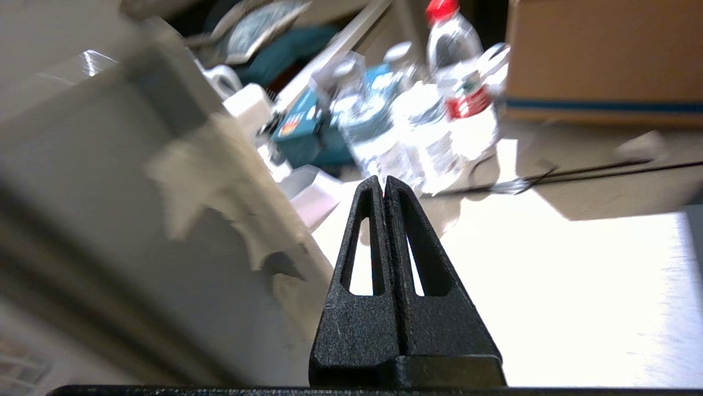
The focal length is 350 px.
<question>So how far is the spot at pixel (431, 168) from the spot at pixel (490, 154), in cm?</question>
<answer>8.9</answer>
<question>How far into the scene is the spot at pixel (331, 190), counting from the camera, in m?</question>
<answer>0.599</answer>
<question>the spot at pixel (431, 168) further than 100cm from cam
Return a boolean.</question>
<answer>False</answer>
